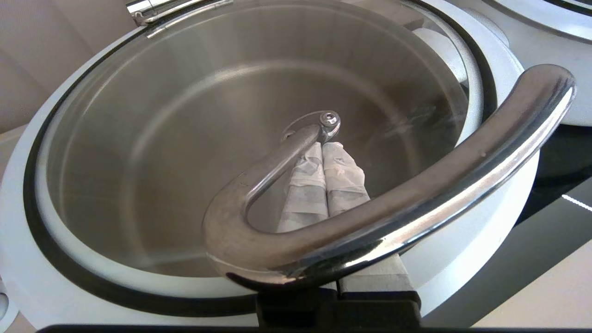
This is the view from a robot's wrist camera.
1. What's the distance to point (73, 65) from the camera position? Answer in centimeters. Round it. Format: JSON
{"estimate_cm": 37}
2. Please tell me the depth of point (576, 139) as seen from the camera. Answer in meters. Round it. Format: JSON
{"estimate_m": 0.34}
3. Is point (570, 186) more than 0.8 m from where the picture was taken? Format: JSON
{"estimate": false}
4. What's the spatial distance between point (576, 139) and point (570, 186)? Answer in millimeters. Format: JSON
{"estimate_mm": 67}
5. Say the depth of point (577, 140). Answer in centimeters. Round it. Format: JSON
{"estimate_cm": 34}
